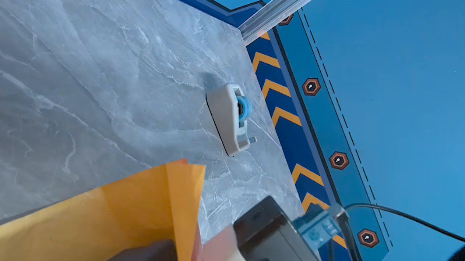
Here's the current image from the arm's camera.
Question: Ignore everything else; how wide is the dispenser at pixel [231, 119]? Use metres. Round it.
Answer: ~0.07 metres

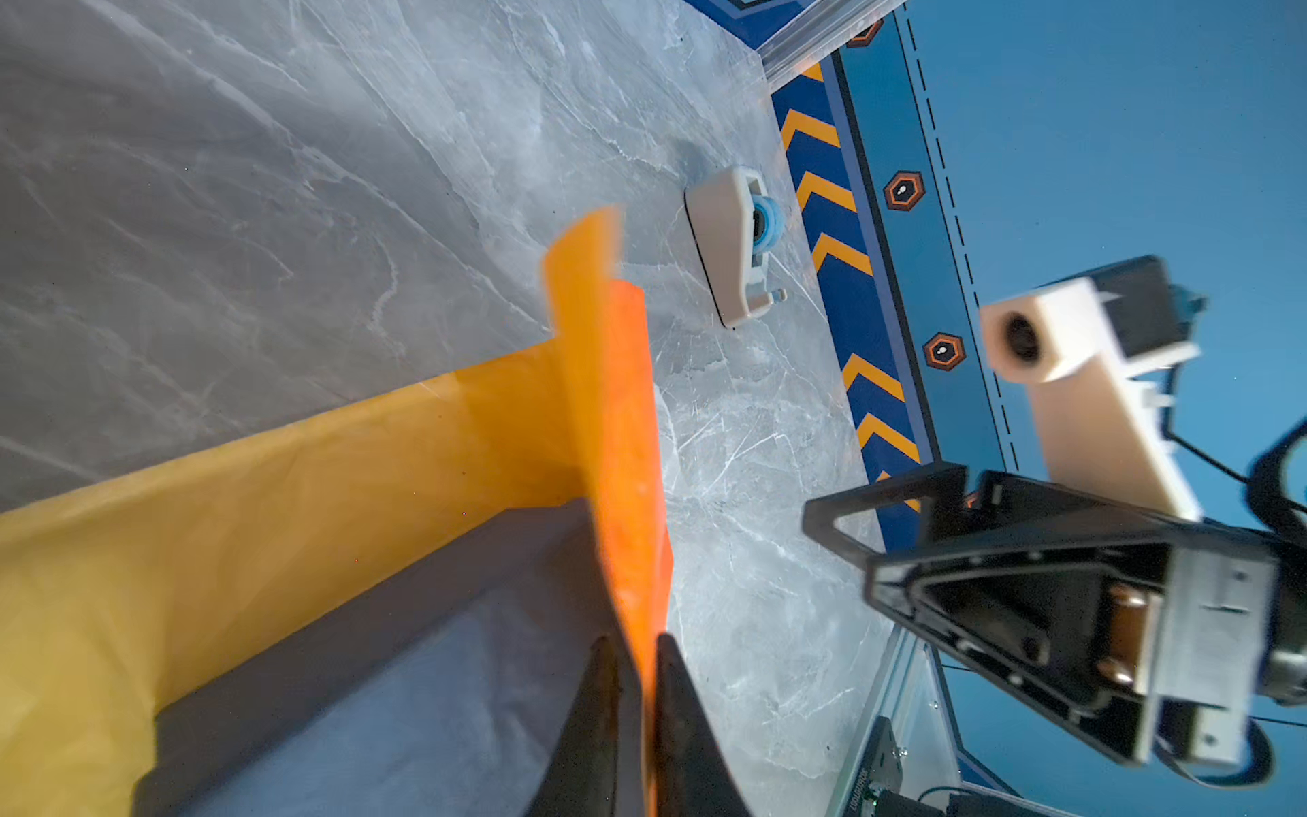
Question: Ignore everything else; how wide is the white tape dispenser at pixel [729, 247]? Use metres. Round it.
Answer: ~0.07 metres

